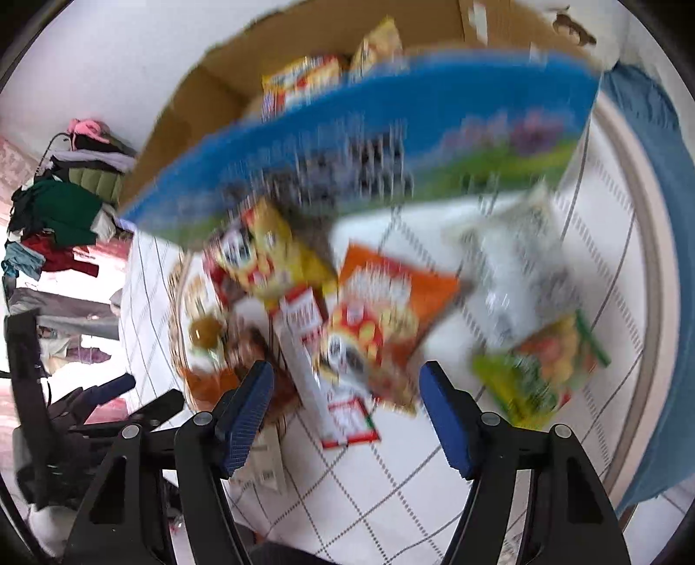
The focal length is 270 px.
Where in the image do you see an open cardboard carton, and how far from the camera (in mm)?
(226, 87), 253 mm

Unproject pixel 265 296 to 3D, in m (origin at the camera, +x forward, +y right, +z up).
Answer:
(0.214, -0.065, -0.001)

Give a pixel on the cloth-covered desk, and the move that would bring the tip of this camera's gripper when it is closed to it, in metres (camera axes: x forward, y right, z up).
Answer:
[391,487], offset (0.047, 0.037, -0.119)

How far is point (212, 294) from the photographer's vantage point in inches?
10.78

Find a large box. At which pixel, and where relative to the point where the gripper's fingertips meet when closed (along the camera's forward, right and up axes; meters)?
(391, 144), offset (-0.015, 0.022, 0.110)

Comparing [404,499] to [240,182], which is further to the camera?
[404,499]

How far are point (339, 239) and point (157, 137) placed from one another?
0.713 ft

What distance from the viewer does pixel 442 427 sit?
0.078m

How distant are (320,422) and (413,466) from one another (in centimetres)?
8.6

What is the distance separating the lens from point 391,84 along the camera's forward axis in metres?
0.077

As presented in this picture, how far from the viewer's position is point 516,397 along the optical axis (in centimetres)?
13.3

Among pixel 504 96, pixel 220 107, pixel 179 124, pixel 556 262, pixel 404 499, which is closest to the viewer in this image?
pixel 504 96

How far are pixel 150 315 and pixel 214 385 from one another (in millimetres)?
224

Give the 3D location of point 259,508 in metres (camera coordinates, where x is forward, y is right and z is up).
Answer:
(0.222, -0.095, -0.240)

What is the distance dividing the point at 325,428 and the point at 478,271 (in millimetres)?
172

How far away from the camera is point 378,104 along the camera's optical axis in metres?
0.088

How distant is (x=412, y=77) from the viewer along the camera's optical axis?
7.2cm

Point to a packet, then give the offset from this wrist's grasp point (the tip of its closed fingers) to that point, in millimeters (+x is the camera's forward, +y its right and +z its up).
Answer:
[543, 370], offset (0, 123, -10)

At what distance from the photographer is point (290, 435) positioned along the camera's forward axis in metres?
0.222

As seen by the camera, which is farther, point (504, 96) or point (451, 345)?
point (451, 345)

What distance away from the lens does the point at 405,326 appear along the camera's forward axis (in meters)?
0.168
